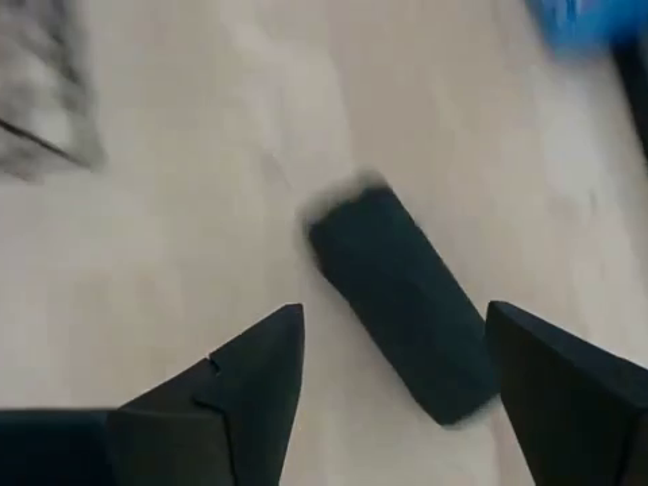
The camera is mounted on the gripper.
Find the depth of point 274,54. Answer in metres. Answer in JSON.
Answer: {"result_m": 0.220}
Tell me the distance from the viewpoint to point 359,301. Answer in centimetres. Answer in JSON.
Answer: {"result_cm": 17.8}
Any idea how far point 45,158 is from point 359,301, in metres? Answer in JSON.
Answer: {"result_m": 0.152}
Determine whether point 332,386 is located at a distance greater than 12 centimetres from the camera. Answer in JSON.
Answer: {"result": true}
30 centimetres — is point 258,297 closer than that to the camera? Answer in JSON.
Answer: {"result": true}
